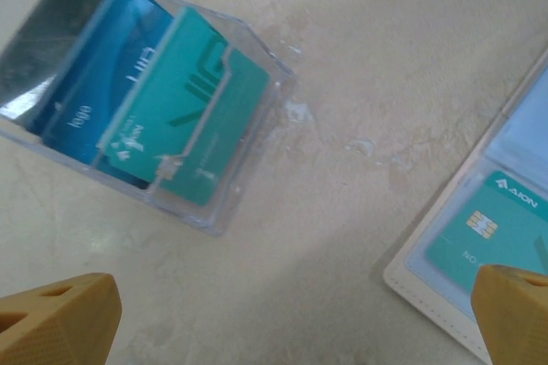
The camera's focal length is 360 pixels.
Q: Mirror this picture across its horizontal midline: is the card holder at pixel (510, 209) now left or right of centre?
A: Right.
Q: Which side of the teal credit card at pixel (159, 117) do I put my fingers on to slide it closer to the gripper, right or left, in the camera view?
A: Left.
